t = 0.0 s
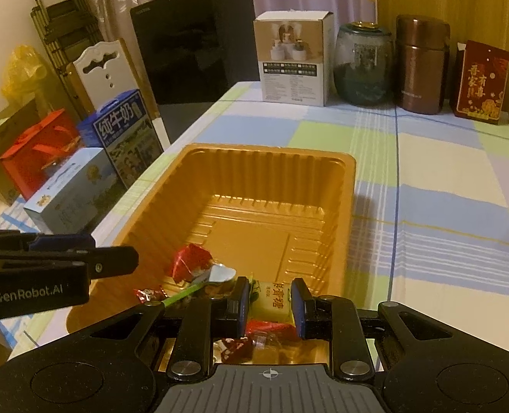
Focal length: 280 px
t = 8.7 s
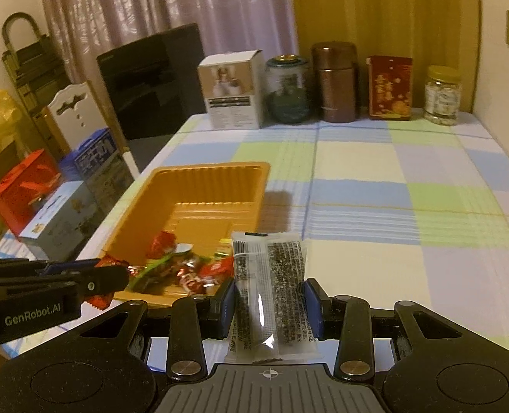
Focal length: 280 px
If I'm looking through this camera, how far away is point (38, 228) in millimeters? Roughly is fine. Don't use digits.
Six hundred eighty-six millimetres.

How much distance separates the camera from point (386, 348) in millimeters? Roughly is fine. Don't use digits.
Two hundred twenty-seven millimetres.

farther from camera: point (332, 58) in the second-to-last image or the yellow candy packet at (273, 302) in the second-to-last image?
Point (332, 58) in the second-to-last image.

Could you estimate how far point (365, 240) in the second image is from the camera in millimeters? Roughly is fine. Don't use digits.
Three hundred seventy-nine millimetres.

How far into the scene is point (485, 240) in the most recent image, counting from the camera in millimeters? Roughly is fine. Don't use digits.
Three hundred twenty-four millimetres.

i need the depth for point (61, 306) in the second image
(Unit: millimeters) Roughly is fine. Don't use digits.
One hundred fifteen millimetres.

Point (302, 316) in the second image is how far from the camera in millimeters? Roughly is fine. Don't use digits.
One hundred twenty-seven millimetres.

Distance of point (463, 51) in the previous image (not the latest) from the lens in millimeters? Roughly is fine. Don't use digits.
Three hundred seventy-five millimetres.

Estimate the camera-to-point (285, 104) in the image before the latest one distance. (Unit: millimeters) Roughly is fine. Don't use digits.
Five hundred sixty-seven millimetres.

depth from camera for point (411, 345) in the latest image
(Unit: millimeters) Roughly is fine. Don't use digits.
Fifty-nine millimetres.

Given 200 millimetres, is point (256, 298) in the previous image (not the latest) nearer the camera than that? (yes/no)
Yes.

